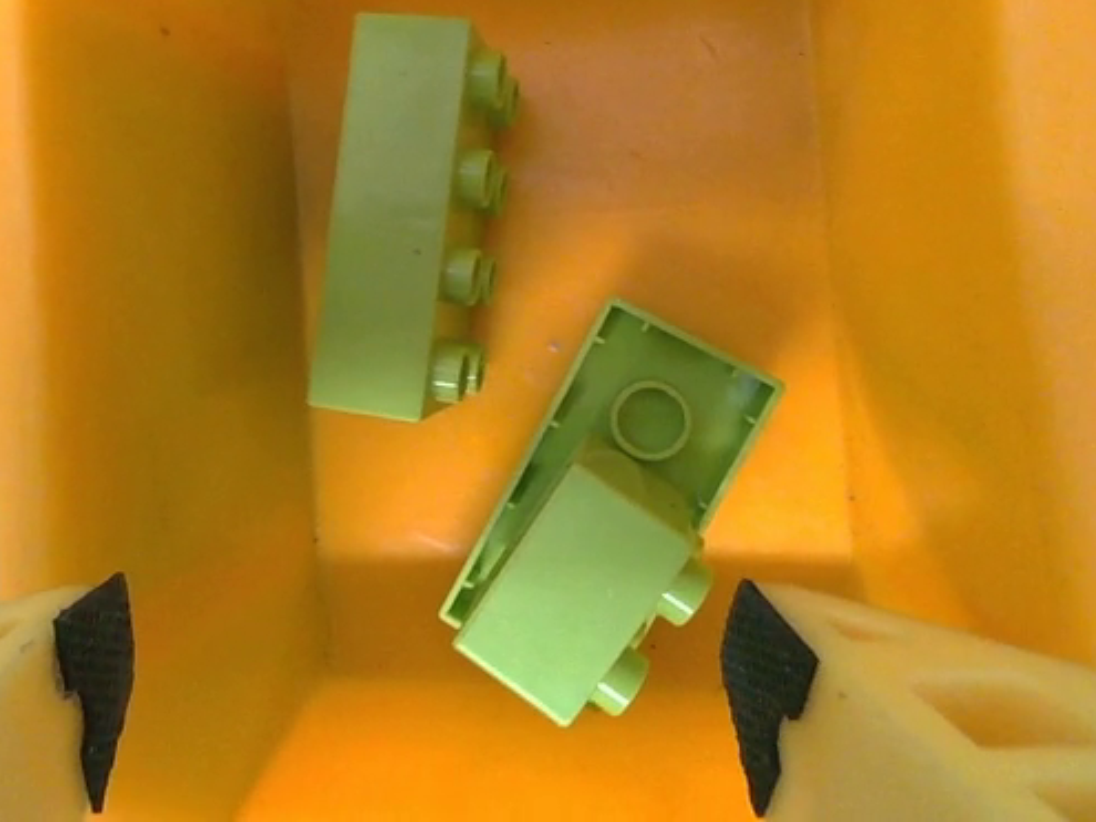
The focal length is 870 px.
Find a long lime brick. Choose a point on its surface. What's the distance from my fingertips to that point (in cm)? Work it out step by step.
Where the fingertips would meet: pixel (424, 629), depth ≈ 9.3 cm
Long lime brick: pixel (399, 213), depth ≈ 13.7 cm
Forward = object depth − fingertip depth = 13.7 − 9.3 = 4.4 cm
Right of the fingertips ≈ -0.4 cm
Down from the fingertips ≈ -4.9 cm
Distance = √(forward² + right² + down²) = √(4.4² + (-0.4)² + (-4.9)²) = 6.6 cm
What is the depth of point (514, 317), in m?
0.165
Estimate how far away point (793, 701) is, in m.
0.079
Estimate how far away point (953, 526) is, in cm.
10.5
